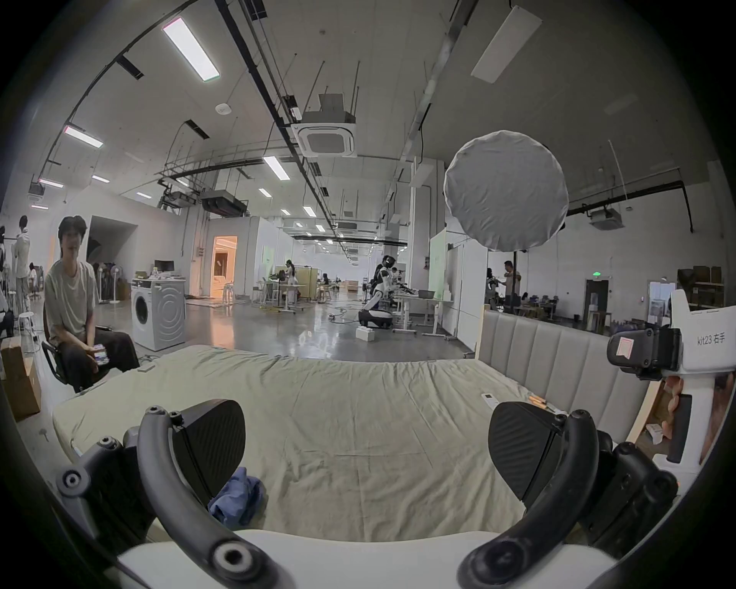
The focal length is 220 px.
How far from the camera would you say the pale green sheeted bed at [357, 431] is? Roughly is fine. Roughly 2 ft.
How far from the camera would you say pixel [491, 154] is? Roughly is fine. Roughly 3 ft.
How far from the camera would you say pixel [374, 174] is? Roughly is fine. Roughly 23 ft.
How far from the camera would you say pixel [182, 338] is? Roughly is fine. Roughly 7 ft.
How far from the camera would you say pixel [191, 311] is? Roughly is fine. Roughly 14 ft.
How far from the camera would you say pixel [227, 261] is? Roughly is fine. Roughly 21 ft.
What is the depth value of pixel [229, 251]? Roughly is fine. I'd say 21 ft.
